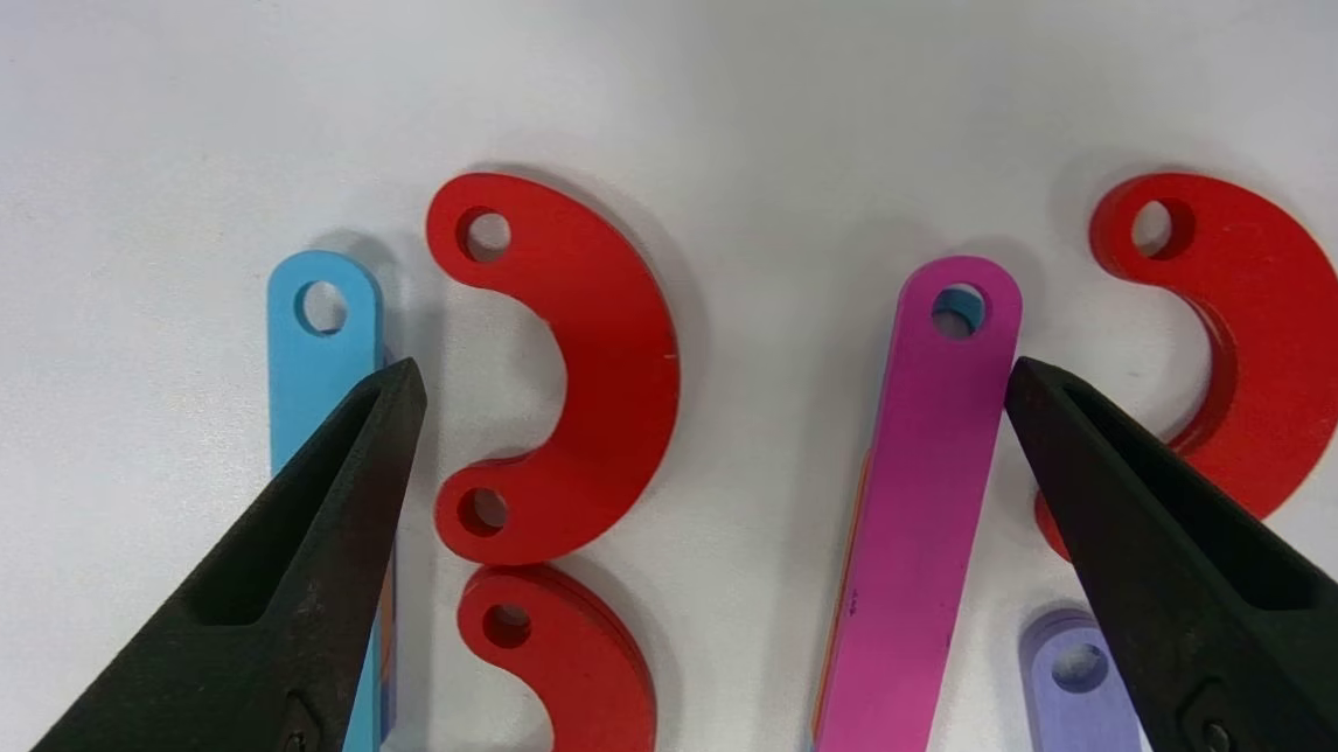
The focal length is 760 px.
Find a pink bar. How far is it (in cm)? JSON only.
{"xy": [917, 526], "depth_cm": 13.4}
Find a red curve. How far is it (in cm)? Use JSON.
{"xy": [579, 373], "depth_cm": 13.4}
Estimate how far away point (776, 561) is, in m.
0.146
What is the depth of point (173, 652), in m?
0.070
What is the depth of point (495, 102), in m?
0.134
